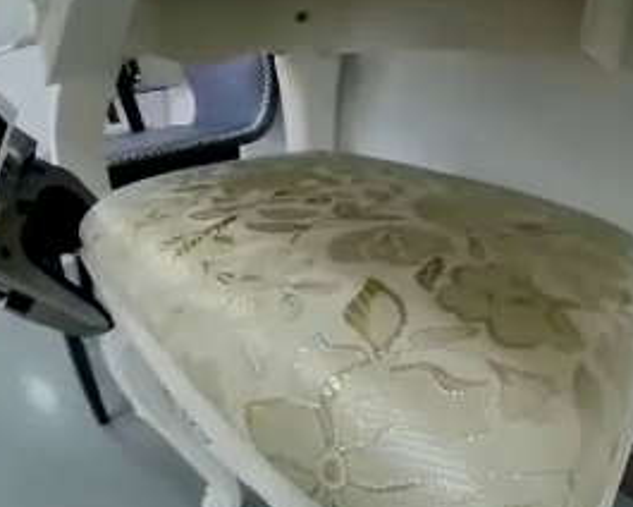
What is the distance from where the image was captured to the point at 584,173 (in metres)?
0.34

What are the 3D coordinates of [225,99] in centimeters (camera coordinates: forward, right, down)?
(78.3, -19.2, -31.0)

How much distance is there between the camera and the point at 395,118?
576 mm

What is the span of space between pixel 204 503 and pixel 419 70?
2.152ft

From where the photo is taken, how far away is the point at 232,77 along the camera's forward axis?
2.428 ft

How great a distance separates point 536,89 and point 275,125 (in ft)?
1.50

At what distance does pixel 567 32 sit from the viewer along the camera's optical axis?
328 millimetres

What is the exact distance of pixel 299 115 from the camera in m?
0.64

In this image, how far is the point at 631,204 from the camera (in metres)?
0.30

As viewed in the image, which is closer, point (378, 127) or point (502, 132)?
point (502, 132)

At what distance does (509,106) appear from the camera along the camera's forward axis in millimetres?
410

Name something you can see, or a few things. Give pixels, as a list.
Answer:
- stool (395, 364)

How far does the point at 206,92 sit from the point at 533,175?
29.03 inches

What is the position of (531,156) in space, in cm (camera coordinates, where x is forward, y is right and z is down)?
(39.6, 24.7, -13.2)

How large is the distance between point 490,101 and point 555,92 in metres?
0.09

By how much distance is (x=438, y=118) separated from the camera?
0.51 m
